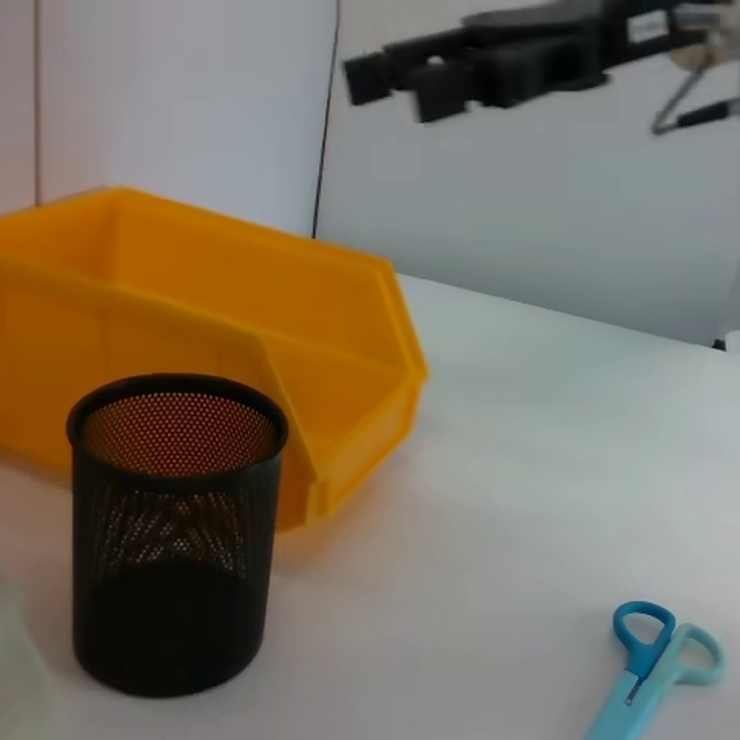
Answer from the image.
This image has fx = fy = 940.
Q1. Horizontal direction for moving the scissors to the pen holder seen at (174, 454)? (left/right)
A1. left

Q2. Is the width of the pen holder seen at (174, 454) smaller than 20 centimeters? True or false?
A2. true

